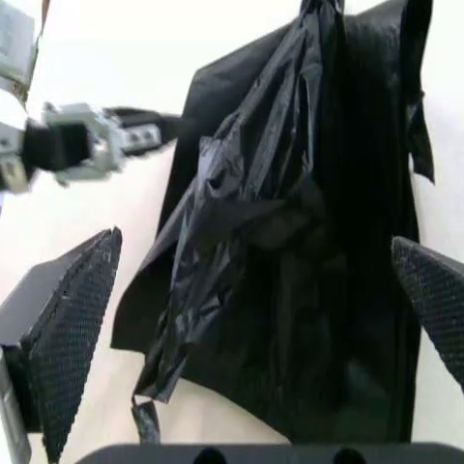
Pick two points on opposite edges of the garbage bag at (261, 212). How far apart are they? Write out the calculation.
Actual size ≈ 28.1 cm
Edge pixels: (163, 204), (417, 225)
Apparent size = √((417 − 163)² + (225 − 204)²) = 255 px
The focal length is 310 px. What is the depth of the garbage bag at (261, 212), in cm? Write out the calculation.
Distance from the camera = focal length × actual size ÷ apparent size = 310 × 28.1 ÷ 255 = 34.2 cm
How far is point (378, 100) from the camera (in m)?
0.290
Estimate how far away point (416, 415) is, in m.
0.309
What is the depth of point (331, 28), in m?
0.348
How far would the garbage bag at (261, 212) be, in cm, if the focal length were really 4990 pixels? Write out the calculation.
Distance from the camera = focal length × actual size ÷ apparent size = 4990 × 28.1 ÷ 255 = 549.9 cm
